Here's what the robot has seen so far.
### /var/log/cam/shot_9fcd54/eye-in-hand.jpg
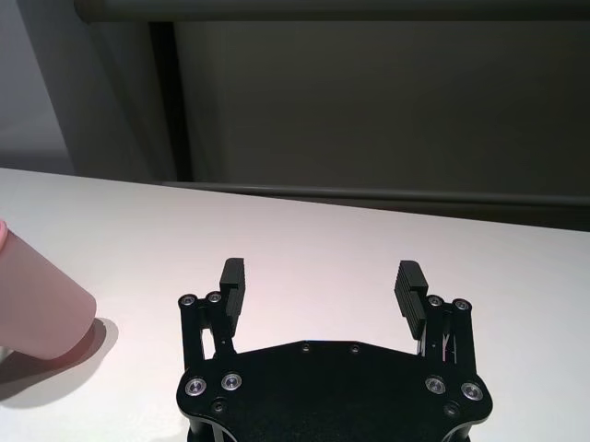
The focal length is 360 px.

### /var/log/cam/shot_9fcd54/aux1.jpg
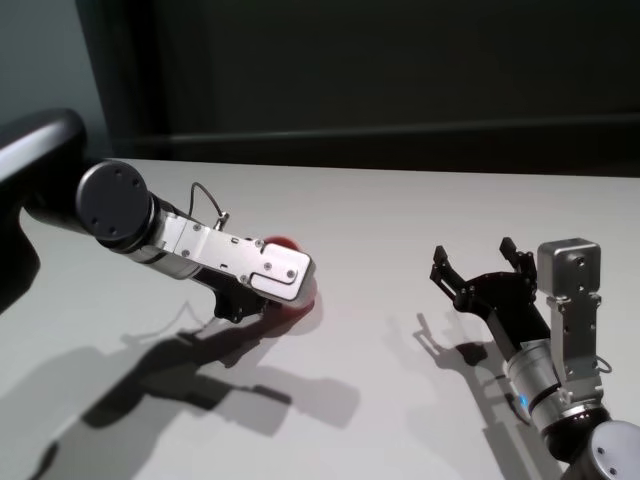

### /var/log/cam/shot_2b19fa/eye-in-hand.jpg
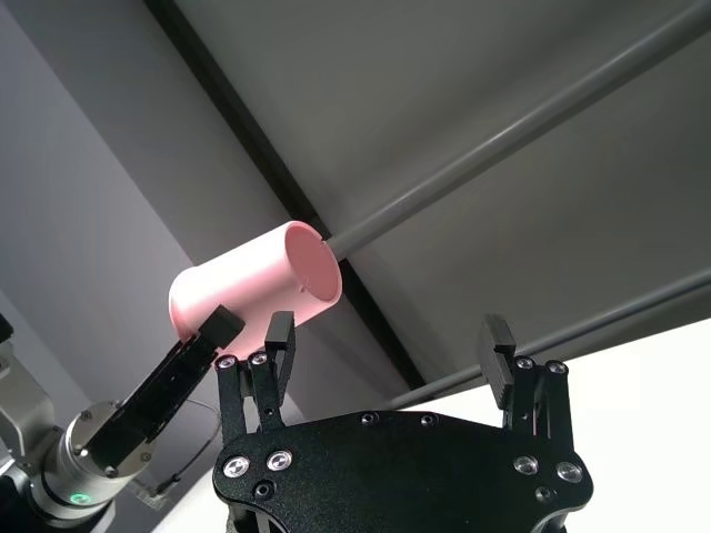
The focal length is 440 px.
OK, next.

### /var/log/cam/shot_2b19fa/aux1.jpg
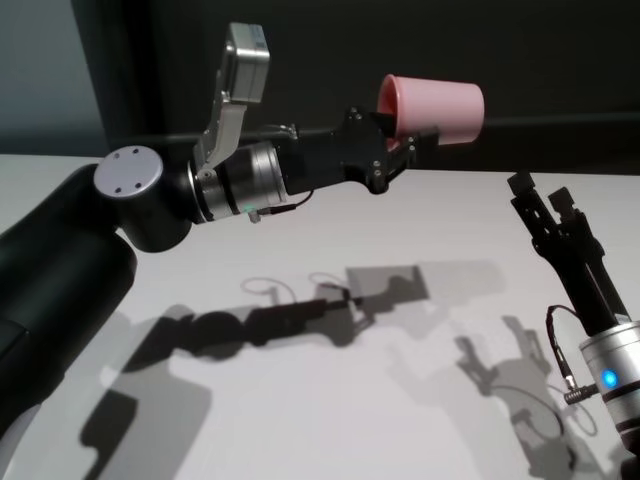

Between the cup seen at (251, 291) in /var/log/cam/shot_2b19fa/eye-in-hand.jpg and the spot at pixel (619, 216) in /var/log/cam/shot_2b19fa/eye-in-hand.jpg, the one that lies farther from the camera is the spot at pixel (619, 216) in /var/log/cam/shot_2b19fa/eye-in-hand.jpg.
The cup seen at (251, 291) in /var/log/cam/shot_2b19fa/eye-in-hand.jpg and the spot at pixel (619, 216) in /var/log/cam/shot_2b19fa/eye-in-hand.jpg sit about 32.6 in from each other.
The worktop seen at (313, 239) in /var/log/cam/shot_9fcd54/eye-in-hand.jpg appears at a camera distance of 15.7 in.
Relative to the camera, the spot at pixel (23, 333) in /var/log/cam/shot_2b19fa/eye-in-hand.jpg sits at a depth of 37.9 in.
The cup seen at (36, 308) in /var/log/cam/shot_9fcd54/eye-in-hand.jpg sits 8.6 in from the camera.
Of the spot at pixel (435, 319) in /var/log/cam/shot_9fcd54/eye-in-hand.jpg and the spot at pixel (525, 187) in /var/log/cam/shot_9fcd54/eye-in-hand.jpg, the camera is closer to the spot at pixel (435, 319) in /var/log/cam/shot_9fcd54/eye-in-hand.jpg.
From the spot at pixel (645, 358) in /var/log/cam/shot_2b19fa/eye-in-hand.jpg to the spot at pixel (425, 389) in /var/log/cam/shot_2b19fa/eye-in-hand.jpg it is 21.1 in.
